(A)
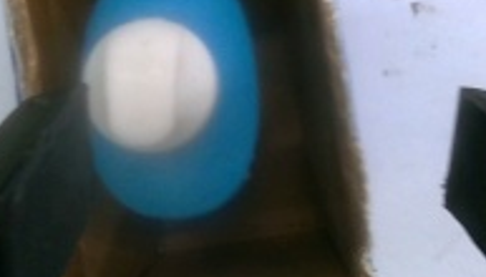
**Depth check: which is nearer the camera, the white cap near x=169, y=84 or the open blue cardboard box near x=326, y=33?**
The white cap

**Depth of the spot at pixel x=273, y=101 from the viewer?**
Approx. 0.316 m

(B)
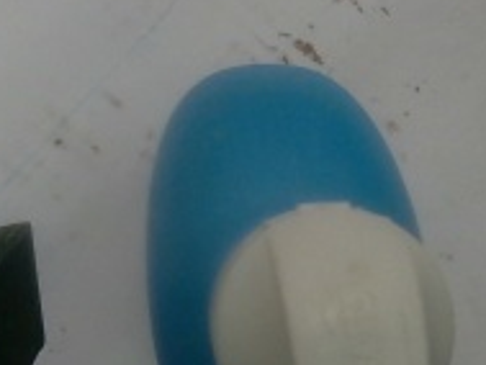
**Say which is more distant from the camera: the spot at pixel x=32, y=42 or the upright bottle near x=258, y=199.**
The spot at pixel x=32, y=42

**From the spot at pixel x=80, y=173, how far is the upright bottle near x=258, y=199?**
Approx. 0.187 m

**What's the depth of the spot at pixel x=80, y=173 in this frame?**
Approx. 0.255 m

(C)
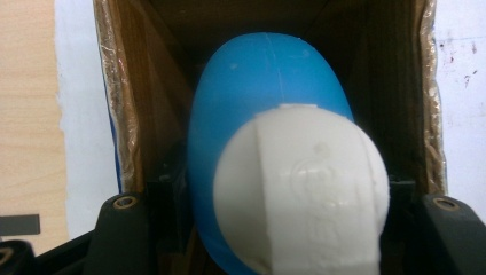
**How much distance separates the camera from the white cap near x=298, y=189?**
Approx. 0.054 m

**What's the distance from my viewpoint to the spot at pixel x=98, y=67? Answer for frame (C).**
Approx. 0.242 m

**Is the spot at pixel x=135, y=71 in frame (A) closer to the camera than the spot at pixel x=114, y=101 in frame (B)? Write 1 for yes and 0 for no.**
1

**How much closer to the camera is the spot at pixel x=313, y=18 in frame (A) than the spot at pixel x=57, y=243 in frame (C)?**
0.073 m

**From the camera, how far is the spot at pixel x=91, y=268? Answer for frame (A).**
Approx. 0.192 m

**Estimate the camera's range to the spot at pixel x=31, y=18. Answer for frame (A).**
Approx. 0.165 m

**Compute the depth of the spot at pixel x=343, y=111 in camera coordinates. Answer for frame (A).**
Approx. 0.159 m

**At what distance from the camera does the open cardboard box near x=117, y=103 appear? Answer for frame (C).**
Approx. 0.075 m

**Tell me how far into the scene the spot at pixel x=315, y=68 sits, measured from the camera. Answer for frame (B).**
Approx. 0.273 m

